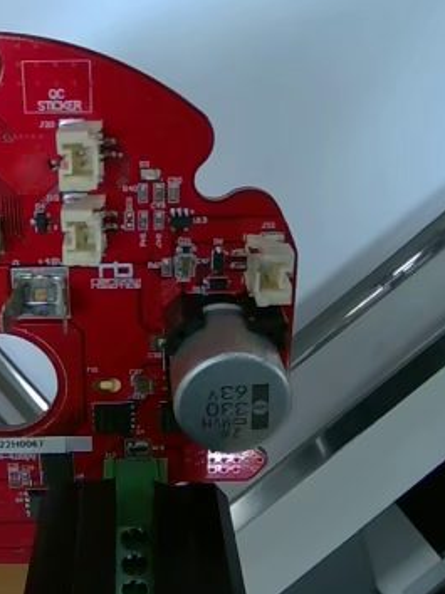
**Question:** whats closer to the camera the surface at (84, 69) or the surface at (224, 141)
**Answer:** surface at (84, 69)

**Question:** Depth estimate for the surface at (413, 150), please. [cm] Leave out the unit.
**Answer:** 22.7

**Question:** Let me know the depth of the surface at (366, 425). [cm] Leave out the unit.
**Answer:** 22.0

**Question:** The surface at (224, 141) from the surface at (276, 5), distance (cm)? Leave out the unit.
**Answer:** 4.5

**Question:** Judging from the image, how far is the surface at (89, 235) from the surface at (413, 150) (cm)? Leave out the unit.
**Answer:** 16.1

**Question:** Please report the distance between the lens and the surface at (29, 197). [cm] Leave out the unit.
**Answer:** 9.4

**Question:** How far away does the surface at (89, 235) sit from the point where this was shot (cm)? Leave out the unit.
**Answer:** 9.5

